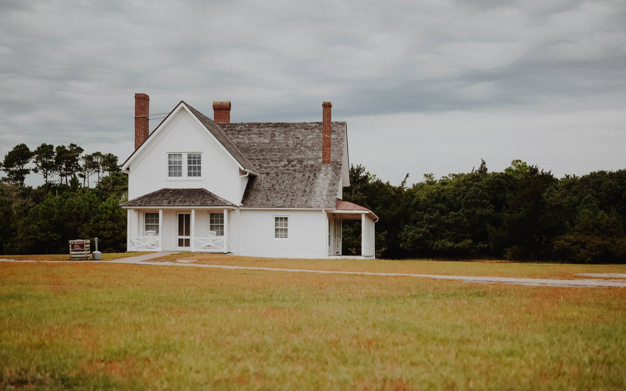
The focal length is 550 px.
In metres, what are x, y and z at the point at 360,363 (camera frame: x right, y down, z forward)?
(0.53, 1.87, 6.11)

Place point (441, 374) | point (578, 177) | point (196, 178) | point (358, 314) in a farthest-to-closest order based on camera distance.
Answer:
point (578, 177) → point (196, 178) → point (358, 314) → point (441, 374)

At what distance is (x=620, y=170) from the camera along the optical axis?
47812 millimetres

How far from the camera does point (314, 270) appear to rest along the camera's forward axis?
20.0 meters

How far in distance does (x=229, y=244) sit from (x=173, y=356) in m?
25.4

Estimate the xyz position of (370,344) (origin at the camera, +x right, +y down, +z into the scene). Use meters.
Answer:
(0.74, 1.90, 6.98)

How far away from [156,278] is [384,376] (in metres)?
11.2

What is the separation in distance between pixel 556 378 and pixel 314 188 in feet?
88.2

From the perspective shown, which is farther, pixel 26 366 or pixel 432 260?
pixel 432 260

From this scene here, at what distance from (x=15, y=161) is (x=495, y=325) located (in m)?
79.8

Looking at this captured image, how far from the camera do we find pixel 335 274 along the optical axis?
18.0m

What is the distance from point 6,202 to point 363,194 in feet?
108

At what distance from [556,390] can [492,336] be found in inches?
91.7

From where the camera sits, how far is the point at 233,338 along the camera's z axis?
723 centimetres

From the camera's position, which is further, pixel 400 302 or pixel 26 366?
pixel 400 302

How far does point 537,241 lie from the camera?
39.2m

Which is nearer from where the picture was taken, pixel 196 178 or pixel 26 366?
pixel 26 366

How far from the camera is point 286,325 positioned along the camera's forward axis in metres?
8.16

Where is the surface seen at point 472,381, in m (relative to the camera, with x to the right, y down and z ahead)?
(1.59, 1.86, 5.48)

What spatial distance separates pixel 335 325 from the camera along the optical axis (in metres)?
8.21

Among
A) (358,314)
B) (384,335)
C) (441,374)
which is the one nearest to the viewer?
(441,374)

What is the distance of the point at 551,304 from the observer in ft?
34.6

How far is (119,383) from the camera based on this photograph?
17.6 ft
